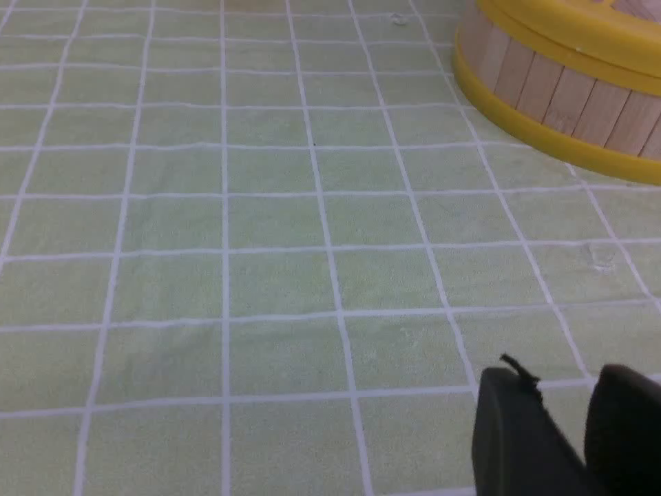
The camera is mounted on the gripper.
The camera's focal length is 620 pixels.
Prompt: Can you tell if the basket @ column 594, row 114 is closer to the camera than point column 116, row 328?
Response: no

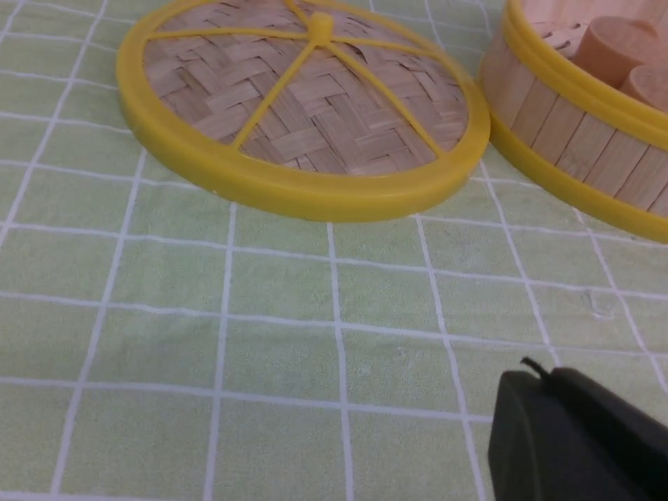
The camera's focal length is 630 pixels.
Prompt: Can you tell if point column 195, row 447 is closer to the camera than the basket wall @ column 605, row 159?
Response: yes

